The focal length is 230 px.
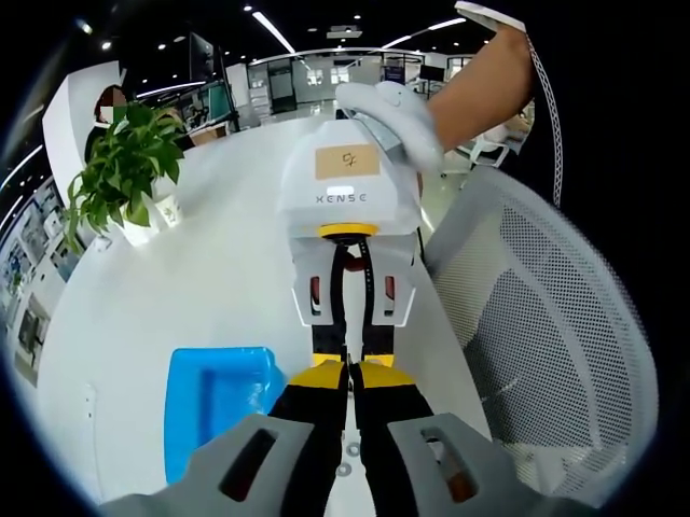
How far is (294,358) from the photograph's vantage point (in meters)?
0.23

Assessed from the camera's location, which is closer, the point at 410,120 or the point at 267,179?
the point at 410,120

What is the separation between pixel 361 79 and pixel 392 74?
0.77m

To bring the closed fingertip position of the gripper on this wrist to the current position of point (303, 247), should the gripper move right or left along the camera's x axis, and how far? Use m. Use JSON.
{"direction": "left", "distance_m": 0.034}

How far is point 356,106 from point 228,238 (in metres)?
0.38

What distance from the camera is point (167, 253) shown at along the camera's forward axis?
1.216 ft

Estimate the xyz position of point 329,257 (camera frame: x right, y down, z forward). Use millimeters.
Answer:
(-13, -2, 150)

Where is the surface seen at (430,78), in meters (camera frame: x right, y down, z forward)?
(1.656, -3.724, 3.320)

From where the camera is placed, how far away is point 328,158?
0.277ft

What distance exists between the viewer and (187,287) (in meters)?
0.30

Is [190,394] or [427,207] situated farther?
[427,207]

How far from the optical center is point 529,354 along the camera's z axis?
0.17 m

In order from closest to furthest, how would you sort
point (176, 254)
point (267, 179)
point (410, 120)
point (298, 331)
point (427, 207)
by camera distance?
point (410, 120)
point (298, 331)
point (176, 254)
point (267, 179)
point (427, 207)

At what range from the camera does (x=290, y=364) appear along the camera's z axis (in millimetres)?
223

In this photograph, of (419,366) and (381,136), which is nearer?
(381,136)

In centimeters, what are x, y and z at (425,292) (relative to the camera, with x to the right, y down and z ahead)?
(9.8, 4.1, 28.1)

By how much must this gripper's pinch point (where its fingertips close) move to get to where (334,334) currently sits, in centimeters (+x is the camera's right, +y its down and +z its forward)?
(-1.4, -0.8, 3.5)

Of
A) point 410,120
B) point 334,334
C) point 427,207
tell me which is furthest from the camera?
point 427,207

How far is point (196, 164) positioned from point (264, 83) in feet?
17.17

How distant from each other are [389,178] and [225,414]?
0.26 metres

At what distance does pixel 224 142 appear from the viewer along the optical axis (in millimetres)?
1067

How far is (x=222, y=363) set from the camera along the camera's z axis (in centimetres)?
19.2

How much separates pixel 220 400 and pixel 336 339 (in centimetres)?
16.8

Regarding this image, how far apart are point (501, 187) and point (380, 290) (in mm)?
201

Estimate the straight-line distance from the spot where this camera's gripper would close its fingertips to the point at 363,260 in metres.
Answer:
0.07

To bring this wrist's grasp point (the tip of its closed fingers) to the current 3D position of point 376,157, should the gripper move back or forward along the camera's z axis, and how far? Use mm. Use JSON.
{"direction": "back", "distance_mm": 32}

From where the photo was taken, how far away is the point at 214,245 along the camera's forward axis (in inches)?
14.83
